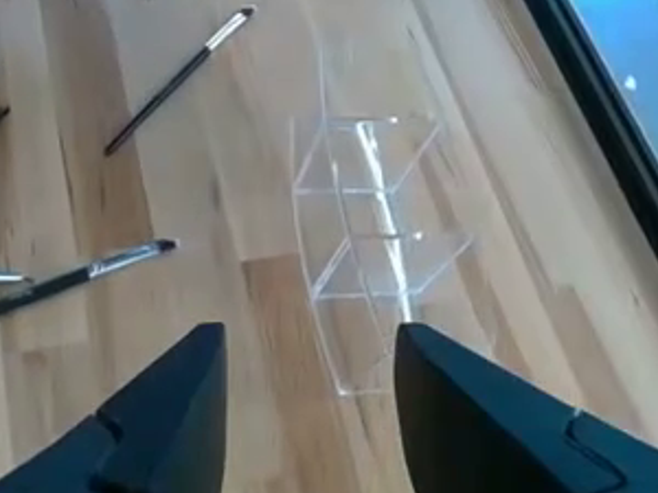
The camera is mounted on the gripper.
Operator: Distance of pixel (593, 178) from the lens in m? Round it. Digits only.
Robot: 0.50
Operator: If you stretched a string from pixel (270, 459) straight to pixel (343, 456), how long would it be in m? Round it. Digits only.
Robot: 0.04
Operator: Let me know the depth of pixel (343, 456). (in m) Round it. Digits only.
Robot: 0.37
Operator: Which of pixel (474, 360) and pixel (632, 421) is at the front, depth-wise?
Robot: pixel (474, 360)
